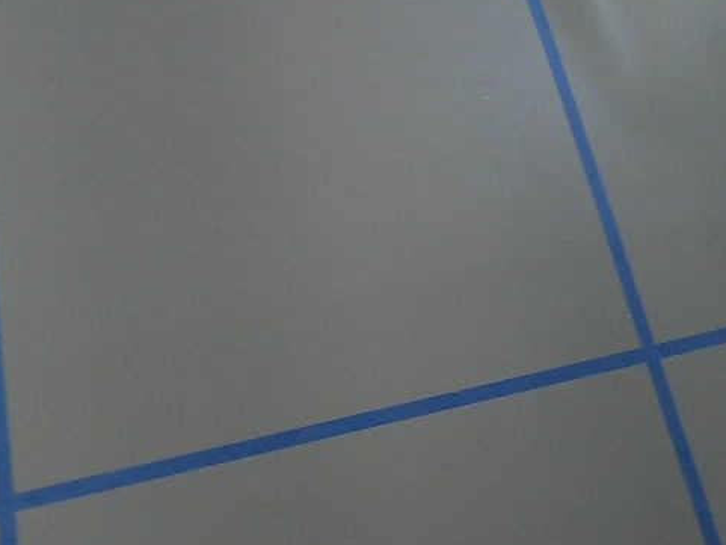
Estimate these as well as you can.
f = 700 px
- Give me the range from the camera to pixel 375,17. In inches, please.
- 19.0 in.
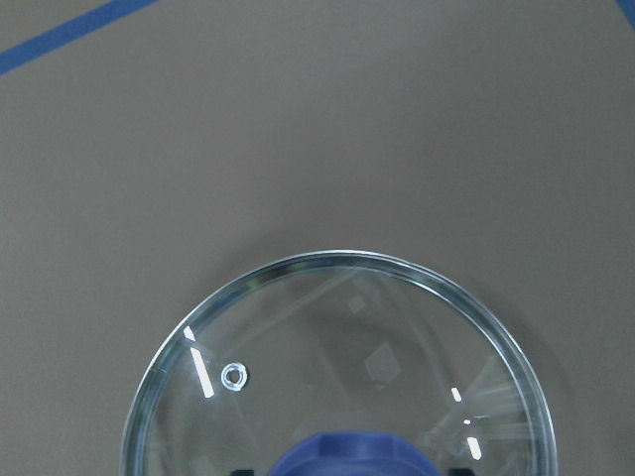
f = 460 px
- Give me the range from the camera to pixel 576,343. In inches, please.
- 8.8 in.
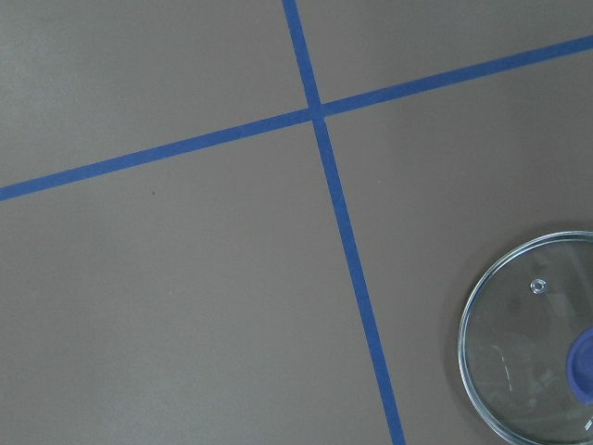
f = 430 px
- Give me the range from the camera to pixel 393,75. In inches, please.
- 13.1 in.
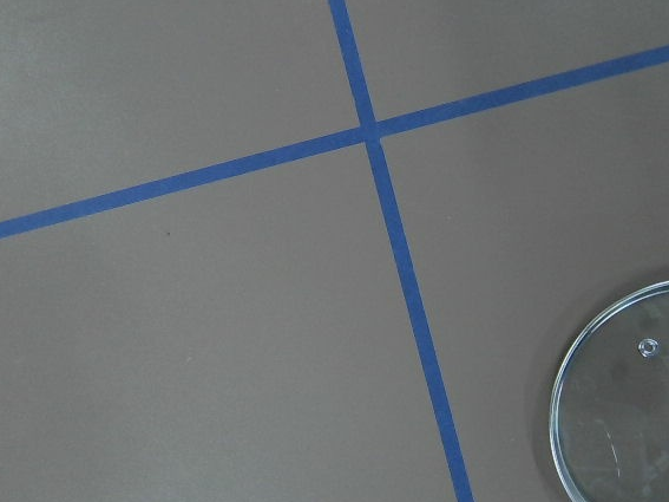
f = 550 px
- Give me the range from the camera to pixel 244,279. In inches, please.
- 13.7 in.
